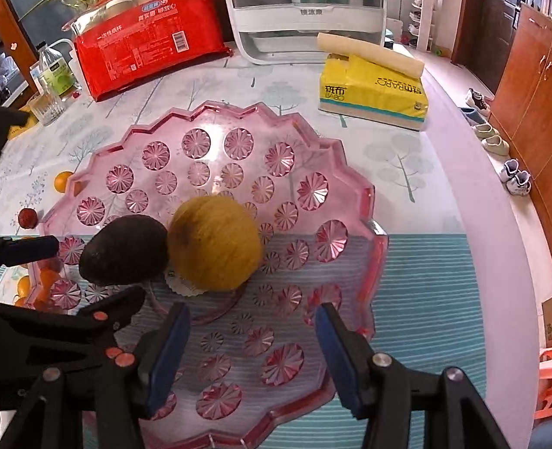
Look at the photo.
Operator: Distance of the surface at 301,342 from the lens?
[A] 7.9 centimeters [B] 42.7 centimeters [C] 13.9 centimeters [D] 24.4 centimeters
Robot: [C]
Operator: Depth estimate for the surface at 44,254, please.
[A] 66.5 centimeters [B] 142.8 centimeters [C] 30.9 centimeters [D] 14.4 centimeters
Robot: [D]
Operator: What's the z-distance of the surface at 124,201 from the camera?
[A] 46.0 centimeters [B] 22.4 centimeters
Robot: [B]
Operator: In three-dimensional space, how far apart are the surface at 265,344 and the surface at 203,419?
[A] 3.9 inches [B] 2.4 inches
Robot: [B]
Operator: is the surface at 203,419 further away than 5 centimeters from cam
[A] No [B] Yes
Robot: [B]
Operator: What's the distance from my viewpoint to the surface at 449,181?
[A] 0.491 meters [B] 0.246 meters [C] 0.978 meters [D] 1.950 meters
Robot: [B]
